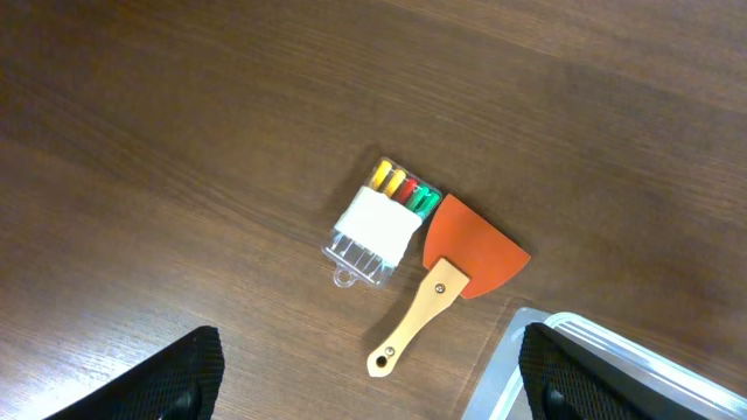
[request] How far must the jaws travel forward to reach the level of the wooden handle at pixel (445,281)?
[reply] Looks like 223 mm.
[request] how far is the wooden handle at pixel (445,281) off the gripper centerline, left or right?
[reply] I'd say 67 mm right.
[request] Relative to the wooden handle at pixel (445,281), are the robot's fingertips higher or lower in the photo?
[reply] The robot's fingertips are lower in the photo.
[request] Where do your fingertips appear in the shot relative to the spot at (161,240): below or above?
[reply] The fingertips appear below the spot at (161,240) in the shot.
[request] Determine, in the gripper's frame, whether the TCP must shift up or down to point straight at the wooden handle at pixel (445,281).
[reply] It's down.
